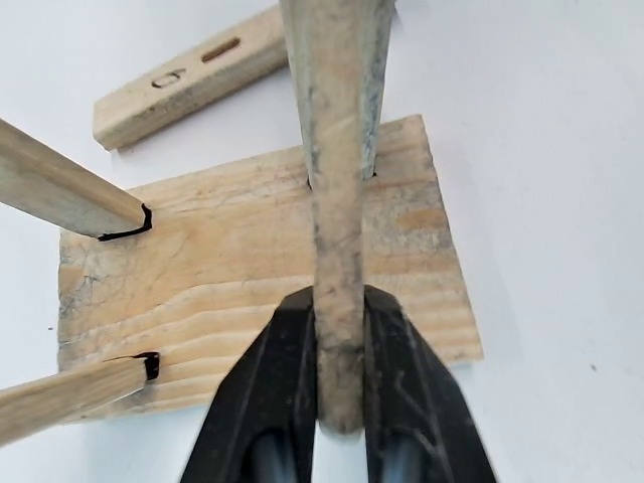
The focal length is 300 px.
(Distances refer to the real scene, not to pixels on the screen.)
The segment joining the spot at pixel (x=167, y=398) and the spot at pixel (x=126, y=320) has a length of 2in.
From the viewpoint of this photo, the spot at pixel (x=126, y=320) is 6in away.
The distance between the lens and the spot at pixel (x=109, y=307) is 6in.
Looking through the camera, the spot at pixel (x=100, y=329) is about 6in away.
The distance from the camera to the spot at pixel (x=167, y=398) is 6in.
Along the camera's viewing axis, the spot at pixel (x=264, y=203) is 6in out.
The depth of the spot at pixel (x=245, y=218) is 6in.
